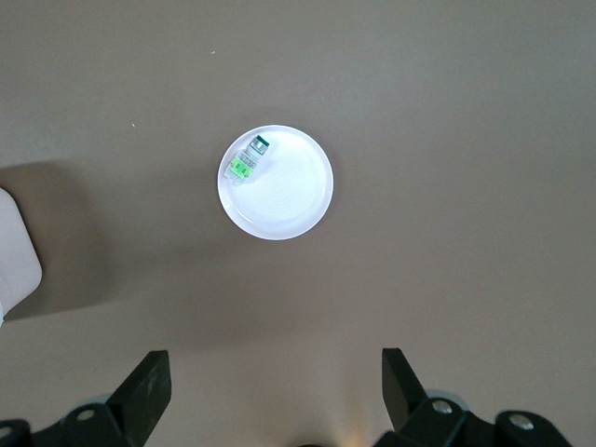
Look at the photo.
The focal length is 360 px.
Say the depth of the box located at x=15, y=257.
around 0.545 m
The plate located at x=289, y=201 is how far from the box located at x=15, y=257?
around 0.429 m
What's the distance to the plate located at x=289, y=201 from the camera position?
around 0.600 m
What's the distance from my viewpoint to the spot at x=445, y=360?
around 0.691 m
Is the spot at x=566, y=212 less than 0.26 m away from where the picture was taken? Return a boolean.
false
